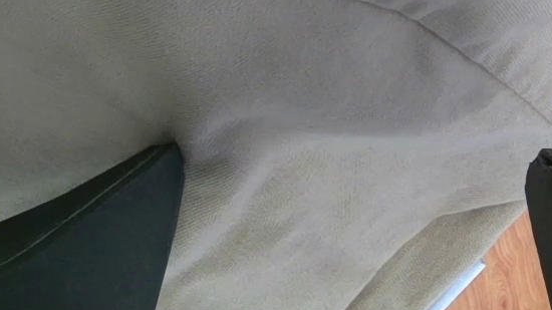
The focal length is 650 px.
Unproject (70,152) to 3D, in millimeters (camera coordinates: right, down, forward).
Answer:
(-43, -1, 143)

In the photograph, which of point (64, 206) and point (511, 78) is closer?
point (64, 206)

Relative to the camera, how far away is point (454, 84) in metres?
0.175

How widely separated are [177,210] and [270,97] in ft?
0.110

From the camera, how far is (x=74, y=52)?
0.132m

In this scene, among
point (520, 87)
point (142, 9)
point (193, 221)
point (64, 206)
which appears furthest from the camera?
point (520, 87)

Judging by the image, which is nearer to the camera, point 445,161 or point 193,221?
point 193,221

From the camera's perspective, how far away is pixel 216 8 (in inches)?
5.45

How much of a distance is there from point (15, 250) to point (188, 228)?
74 mm

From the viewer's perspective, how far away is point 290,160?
0.169m

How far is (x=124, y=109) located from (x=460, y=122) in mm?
95

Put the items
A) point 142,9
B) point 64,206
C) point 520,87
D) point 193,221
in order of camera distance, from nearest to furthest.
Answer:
point 64,206 < point 142,9 < point 193,221 < point 520,87

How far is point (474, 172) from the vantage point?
0.205 meters

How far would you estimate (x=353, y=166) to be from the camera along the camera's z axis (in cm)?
18.1

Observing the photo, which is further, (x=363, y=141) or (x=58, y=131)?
(x=363, y=141)

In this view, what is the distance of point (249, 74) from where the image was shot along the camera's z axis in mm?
149

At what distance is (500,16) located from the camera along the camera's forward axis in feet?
0.548

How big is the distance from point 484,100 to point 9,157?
0.405ft

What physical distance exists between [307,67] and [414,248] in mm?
92

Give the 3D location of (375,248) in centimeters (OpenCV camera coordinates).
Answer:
(3.2, 2.9, 20.6)

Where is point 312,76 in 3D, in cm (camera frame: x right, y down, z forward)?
(0.9, -1.9, 15.6)

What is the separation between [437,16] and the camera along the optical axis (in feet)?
0.527

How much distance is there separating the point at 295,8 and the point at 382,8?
0.023 metres
